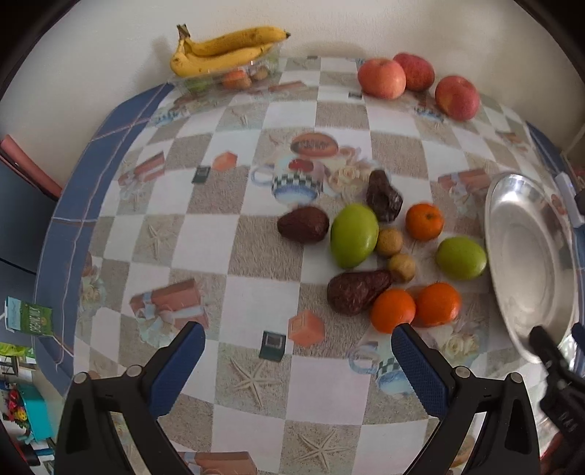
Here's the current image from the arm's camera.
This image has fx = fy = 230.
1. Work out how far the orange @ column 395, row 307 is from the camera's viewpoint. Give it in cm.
Around 15.1 cm.
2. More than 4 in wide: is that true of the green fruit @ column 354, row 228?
No.
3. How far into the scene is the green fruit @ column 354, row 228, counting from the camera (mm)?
Around 171 mm.
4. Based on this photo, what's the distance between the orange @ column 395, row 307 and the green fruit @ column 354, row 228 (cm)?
Around 6.8 cm.
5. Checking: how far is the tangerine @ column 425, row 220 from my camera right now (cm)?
Around 17.4 cm.
